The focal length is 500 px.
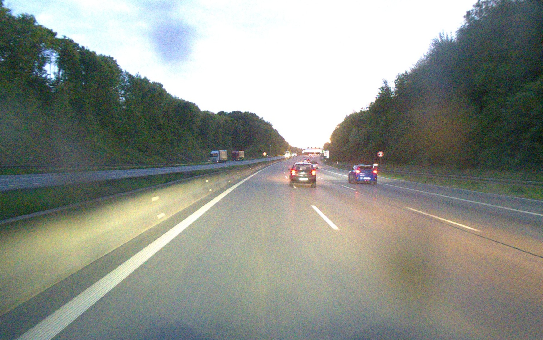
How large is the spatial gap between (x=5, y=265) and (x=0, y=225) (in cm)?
41

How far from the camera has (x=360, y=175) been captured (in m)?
36.0

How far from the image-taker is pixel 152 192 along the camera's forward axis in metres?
12.0

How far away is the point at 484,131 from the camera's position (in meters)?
50.4

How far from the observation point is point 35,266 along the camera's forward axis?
5805 mm

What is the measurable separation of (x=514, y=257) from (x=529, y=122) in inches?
1512

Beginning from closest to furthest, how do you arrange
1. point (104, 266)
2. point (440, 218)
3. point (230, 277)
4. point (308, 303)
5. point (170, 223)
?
point (308, 303) < point (230, 277) < point (104, 266) < point (170, 223) < point (440, 218)

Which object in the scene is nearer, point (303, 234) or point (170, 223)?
point (303, 234)

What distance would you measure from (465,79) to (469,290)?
69.7 metres

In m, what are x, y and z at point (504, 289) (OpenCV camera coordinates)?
(2.92, 1.43, 6.28)

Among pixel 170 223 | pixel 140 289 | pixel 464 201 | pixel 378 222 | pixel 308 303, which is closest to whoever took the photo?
pixel 308 303

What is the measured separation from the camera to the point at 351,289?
6.17 metres

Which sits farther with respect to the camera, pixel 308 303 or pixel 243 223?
pixel 243 223

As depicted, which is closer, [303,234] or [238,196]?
[303,234]

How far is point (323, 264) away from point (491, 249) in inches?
144

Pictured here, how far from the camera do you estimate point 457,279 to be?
6.71m

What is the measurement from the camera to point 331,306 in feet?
18.0

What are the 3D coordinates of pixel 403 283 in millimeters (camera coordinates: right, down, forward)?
(1714, 1403, 6488)

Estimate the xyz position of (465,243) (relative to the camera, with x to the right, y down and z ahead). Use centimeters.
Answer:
(384, 139, 987)

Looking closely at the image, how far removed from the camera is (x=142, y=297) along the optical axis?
570cm

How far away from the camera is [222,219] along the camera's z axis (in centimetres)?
1337

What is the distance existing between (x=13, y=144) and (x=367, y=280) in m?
82.4

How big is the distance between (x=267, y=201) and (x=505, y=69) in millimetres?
43095
